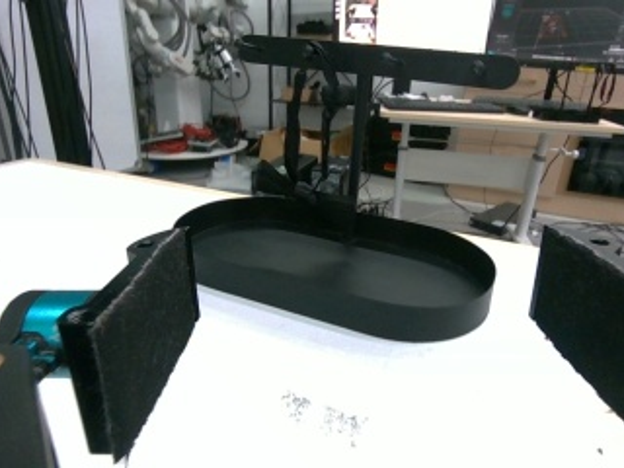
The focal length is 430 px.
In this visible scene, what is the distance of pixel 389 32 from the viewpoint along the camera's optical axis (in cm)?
166.2

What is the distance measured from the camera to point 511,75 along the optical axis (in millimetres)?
312

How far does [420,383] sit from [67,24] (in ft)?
5.124

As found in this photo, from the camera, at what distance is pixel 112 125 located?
2403 millimetres

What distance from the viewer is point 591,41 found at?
5.018ft

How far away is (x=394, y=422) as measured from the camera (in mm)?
235

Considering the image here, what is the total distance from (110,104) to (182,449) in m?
2.532

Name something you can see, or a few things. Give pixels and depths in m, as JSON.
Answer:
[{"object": "tray", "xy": [346, 266], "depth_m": 0.403}]

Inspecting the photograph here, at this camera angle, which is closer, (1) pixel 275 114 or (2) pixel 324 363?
(2) pixel 324 363

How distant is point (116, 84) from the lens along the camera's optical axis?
2367mm

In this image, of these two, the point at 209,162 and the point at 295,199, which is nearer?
the point at 295,199

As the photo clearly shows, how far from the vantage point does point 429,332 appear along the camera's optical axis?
0.297 m

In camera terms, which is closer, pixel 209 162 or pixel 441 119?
pixel 441 119

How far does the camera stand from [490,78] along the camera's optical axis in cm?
31.7

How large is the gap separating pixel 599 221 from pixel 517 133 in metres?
0.702

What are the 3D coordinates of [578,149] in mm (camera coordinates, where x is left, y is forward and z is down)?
(-1463, 2287, -466)

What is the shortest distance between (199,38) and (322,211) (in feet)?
9.870

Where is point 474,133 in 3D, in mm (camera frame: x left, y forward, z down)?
(-925, 2382, -570)
